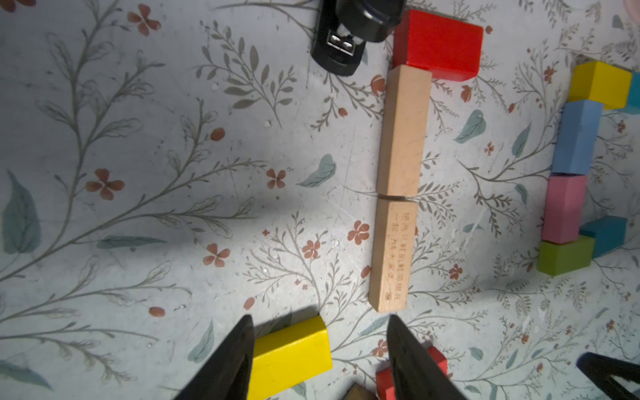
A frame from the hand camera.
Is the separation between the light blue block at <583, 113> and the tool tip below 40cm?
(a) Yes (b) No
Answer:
a
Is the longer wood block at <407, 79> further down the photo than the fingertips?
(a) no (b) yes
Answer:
a
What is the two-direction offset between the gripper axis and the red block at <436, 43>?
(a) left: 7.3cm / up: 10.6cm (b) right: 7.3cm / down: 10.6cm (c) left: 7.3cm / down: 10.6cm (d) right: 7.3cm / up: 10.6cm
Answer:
d
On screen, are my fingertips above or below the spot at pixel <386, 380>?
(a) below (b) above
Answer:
b
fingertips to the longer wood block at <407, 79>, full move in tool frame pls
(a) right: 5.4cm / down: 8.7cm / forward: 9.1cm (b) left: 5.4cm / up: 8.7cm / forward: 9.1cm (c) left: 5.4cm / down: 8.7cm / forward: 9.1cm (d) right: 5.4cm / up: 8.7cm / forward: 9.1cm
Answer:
d
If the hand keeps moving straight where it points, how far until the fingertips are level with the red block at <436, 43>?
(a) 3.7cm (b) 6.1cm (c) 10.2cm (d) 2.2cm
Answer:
c
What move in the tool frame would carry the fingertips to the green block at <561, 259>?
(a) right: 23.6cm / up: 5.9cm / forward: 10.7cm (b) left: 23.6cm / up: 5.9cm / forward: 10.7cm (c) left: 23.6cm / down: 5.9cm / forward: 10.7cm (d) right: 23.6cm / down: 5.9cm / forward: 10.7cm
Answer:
d
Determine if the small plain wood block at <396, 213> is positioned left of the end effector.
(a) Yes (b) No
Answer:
b
